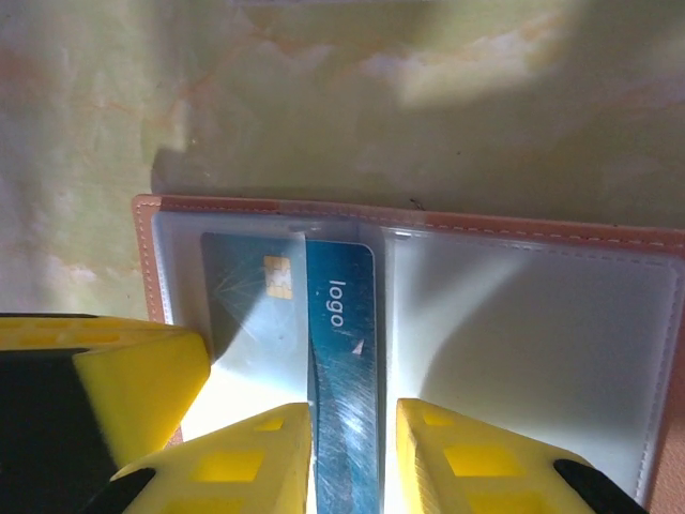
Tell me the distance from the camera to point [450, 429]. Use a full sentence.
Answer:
The depth of point [450, 429] is 2.9 in.
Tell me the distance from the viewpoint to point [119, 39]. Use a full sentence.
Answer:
In camera coordinates, point [119, 39] has a depth of 5.1 in.
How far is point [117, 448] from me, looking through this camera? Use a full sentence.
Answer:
Point [117, 448] is at a depth of 3.7 in.
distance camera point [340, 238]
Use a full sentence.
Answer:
By my estimate, point [340, 238] is 3.9 in from the camera.
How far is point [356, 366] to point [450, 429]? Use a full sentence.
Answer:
The distance of point [356, 366] from point [450, 429] is about 1.3 in.
